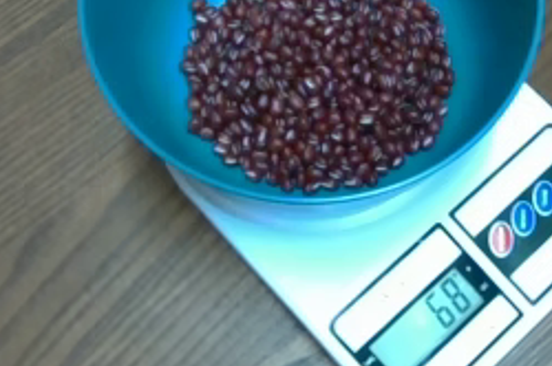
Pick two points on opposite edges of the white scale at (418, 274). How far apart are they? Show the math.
Actual size ≈ 15.0 cm
Edges: (292, 309), (536, 92)
Size in pixels = √((536 - 292)² + (309 - 92)²) = 327 px
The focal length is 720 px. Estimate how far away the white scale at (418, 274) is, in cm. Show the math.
Depth = focal length × actual size / size in pixels = 720 × 15.0 / 327 = 33.0 cm
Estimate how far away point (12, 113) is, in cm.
34.7
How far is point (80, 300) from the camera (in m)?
0.324
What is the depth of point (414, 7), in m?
0.320
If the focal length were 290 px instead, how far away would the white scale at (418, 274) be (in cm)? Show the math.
Depth = focal length × actual size / size in pixels = 290 × 15.0 / 327 = 13.3 cm
